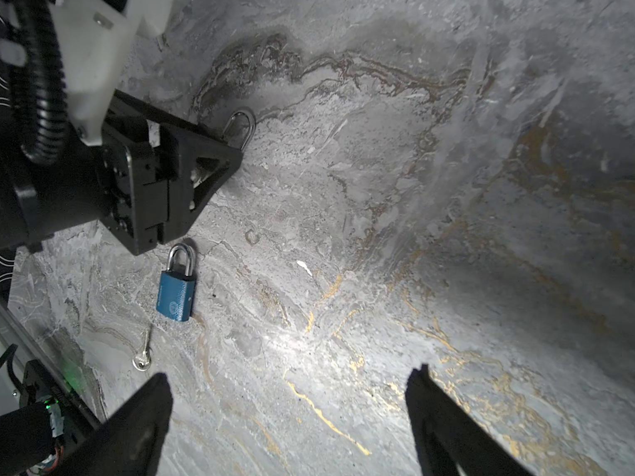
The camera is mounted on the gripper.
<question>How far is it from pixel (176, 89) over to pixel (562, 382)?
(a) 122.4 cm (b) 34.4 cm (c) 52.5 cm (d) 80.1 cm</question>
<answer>(b)</answer>
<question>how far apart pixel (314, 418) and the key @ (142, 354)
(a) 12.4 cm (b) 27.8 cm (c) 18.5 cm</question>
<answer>(c)</answer>
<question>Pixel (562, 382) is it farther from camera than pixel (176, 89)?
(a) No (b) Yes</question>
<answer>(a)</answer>
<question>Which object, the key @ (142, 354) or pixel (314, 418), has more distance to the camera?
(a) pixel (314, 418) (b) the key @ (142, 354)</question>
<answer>(b)</answer>
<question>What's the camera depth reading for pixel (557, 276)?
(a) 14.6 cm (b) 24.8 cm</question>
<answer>(a)</answer>
